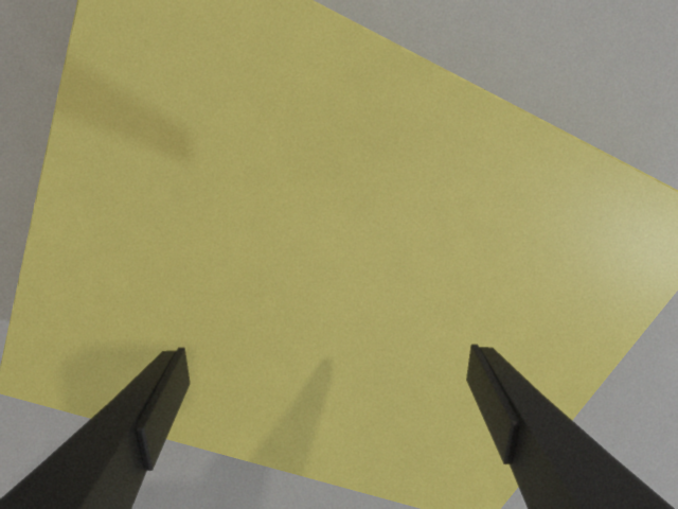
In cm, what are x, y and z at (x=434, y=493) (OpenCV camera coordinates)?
(4.9, 12.3, 23.3)

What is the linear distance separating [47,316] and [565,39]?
0.808 ft

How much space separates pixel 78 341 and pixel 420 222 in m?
0.146

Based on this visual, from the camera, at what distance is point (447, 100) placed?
15.6 cm

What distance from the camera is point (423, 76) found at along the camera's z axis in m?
0.153

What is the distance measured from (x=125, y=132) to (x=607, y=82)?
0.675ft

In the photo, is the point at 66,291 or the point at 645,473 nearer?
the point at 66,291

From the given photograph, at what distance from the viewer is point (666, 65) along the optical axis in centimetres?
20.6

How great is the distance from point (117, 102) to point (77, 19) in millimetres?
25

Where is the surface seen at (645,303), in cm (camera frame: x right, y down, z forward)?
(13.2, 2.1, 19.5)

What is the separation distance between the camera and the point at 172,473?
0.935 ft

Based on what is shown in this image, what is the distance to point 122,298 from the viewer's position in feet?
0.585

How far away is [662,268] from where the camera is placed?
188 mm

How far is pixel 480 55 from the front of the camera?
199mm

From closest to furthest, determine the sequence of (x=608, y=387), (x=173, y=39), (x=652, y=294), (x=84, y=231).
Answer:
(x=173, y=39) < (x=84, y=231) < (x=652, y=294) < (x=608, y=387)

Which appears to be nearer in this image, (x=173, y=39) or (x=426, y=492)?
(x=173, y=39)

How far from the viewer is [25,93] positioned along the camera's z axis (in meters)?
0.194

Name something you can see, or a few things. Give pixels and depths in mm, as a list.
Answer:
- box (321, 245): 175 mm
